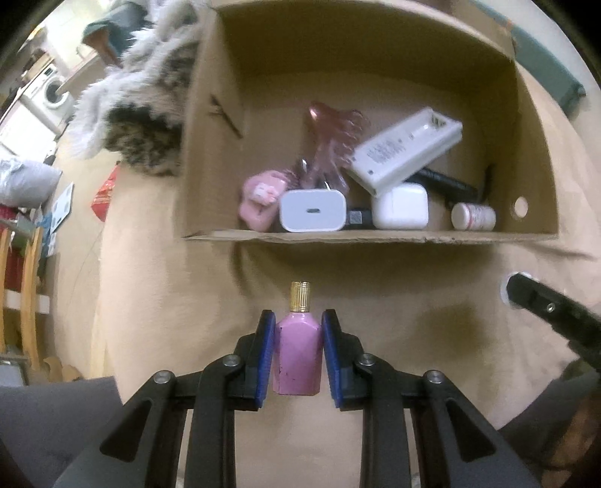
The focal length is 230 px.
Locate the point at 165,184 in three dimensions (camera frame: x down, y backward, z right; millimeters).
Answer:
(-77, -212, -143)

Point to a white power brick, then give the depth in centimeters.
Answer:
[405,152], 16.3 centimeters

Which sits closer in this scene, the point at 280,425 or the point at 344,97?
the point at 280,425

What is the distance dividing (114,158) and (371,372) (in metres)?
1.320

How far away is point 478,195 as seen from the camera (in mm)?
186

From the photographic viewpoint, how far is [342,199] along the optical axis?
14.6 cm

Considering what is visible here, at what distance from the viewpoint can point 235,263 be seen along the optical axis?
18.4 centimetres

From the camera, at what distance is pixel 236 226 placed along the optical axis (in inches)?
7.50

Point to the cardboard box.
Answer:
(337, 237)

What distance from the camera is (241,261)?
0.184 metres

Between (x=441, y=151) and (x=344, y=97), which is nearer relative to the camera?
(x=441, y=151)

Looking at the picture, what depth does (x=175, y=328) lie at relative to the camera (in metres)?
0.172

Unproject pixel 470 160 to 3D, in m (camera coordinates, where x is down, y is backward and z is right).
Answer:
(-0.105, -0.189, 0.191)

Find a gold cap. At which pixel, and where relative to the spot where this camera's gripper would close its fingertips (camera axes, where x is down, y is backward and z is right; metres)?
(300, 297), offset (-0.015, 0.021, 0.001)

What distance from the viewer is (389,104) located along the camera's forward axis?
0.188m

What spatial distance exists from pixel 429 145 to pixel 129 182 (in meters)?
0.331

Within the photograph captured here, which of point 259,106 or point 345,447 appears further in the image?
point 259,106

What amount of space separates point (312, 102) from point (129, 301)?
26.6cm

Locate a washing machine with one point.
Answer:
(51, 91)

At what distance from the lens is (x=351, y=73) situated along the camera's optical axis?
0.610 ft

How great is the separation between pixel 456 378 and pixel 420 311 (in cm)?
7.8
